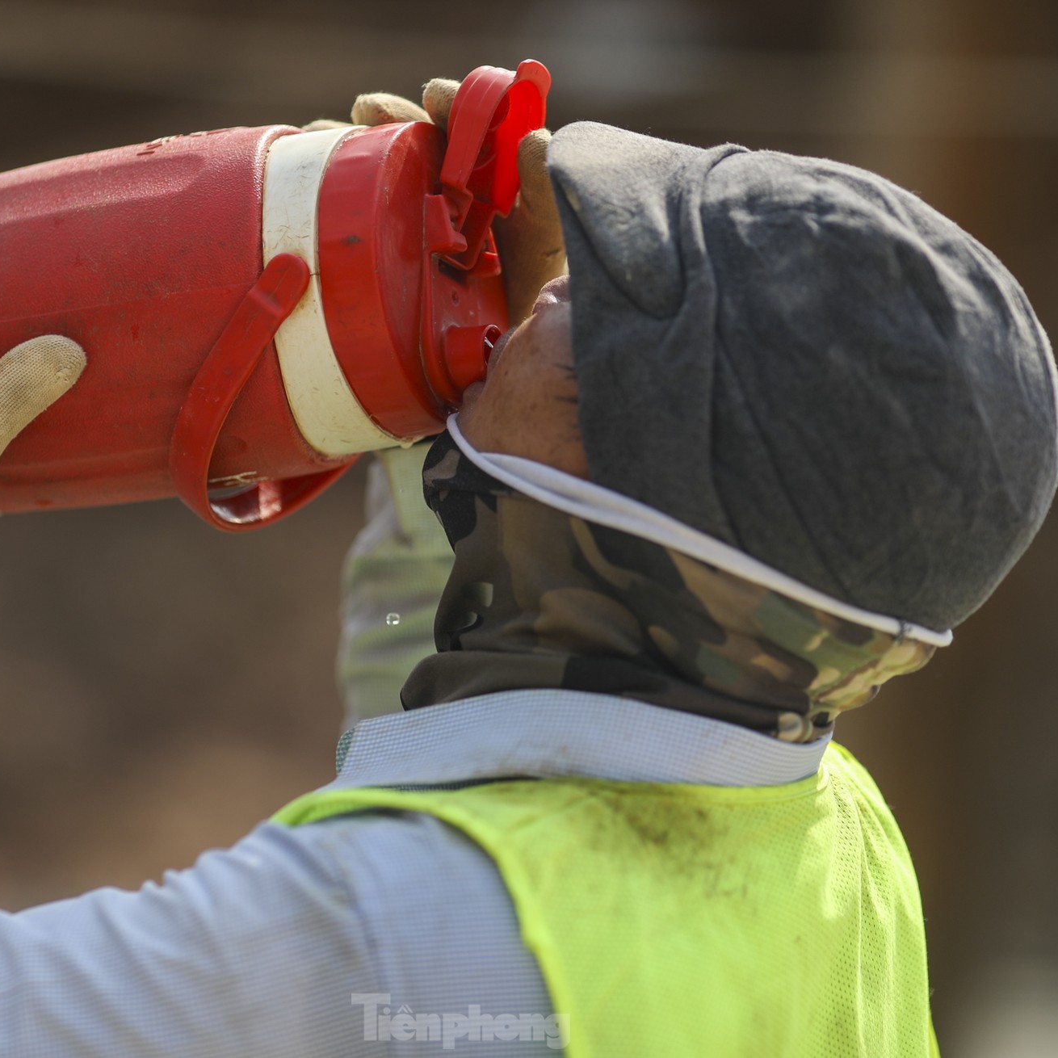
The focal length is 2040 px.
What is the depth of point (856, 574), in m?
0.74
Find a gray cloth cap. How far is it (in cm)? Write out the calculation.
Location: (808, 371)
Opposite edges: (551, 165), (1026, 542)
Apparent size = √((1026 - 551)² + (542 - 165)²) = 606 px
Real size ≈ 22.0 cm
Depth = focal length × real size / apparent size = 2040 × 22.0 / 606 = 74.1 cm
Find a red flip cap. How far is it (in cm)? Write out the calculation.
Location: (484, 156)
Opposite edges: (449, 261), (526, 59)
Apparent size = √((526 - 449)² + (261 - 59)²) = 216 px
Real size ≈ 9.4 cm
Depth = focal length × real size / apparent size = 2040 × 9.4 / 216 = 88.8 cm
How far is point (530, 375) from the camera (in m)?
0.80
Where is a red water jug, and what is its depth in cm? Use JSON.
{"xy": [227, 299], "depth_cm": 85.1}
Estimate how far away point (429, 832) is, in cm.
73.1
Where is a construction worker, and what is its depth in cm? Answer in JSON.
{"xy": [543, 721], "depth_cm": 76.6}
